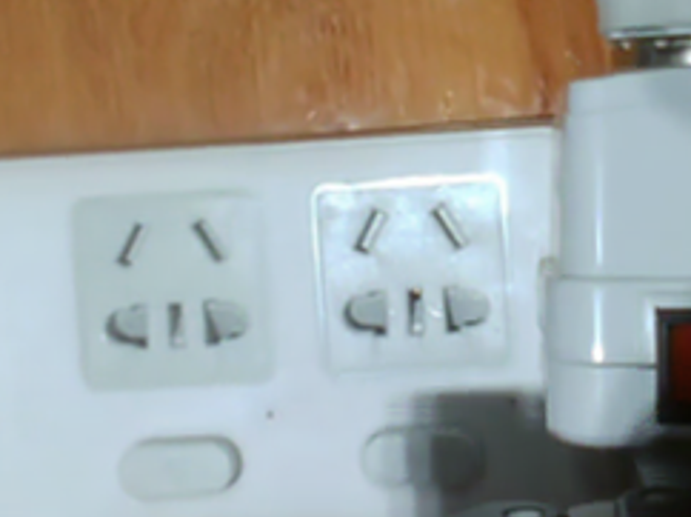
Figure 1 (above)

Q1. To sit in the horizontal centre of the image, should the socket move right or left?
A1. Right.

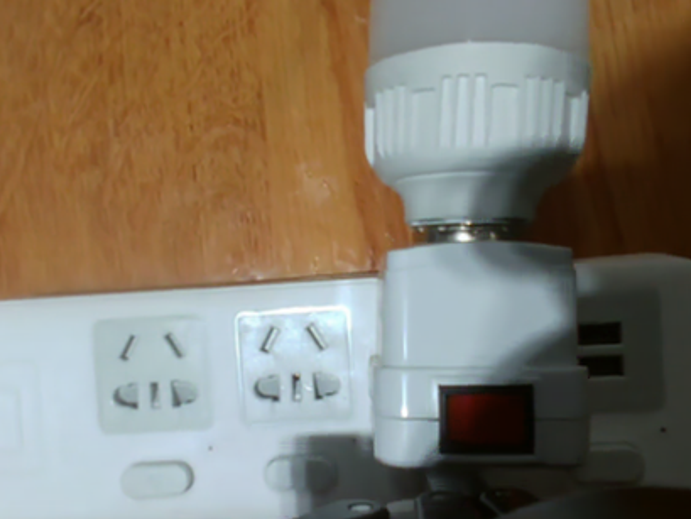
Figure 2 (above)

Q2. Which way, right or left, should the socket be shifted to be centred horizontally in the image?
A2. Right.

